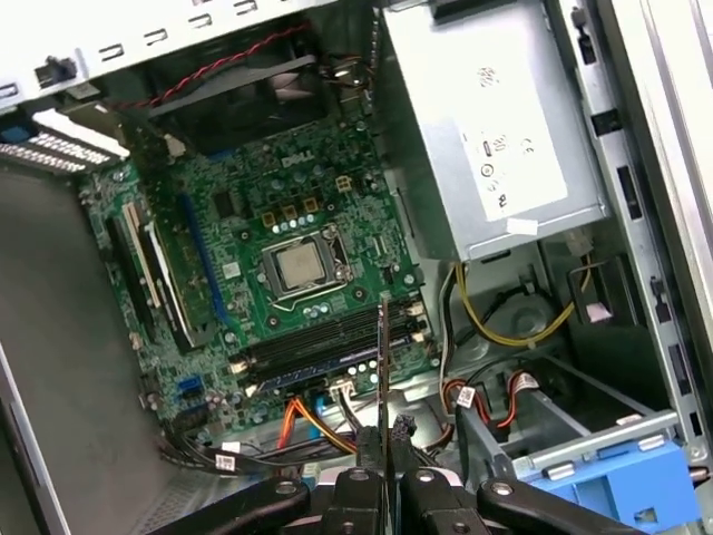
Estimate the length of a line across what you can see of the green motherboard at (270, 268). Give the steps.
Actual size ~ 24.2 cm
Endpoints: (124, 314), (400, 228)
Size in the image = sqrt((400 - 124)**2 + (314 - 228)**2) = 289 px
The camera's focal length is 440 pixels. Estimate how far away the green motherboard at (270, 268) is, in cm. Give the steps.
Depth = focal length * actual size / size in the image = 440 * 24.2 / 289 = 36.8 cm
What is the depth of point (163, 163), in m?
0.337
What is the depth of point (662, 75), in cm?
20.4
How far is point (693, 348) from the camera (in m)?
0.216
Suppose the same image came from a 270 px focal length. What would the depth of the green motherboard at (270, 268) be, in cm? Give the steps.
Depth = focal length * actual size / size in the image = 270 * 24.2 / 289 = 22.6 cm
